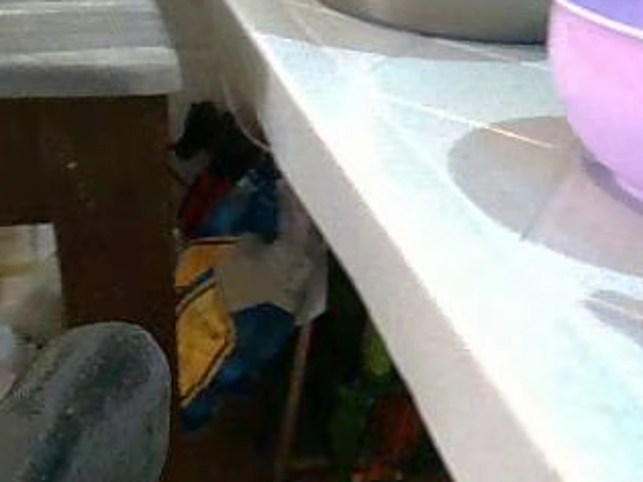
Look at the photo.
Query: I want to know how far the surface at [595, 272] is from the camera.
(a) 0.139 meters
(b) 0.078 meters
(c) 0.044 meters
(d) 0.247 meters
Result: d
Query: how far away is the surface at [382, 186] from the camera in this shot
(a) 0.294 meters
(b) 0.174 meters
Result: a
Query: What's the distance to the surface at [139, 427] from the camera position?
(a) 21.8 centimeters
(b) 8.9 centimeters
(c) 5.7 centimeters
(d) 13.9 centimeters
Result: b
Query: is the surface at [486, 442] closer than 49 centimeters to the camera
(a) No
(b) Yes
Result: b
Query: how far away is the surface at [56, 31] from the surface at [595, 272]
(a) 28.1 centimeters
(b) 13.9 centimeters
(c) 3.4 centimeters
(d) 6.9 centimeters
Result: a
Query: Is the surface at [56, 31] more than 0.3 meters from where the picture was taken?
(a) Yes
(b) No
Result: a
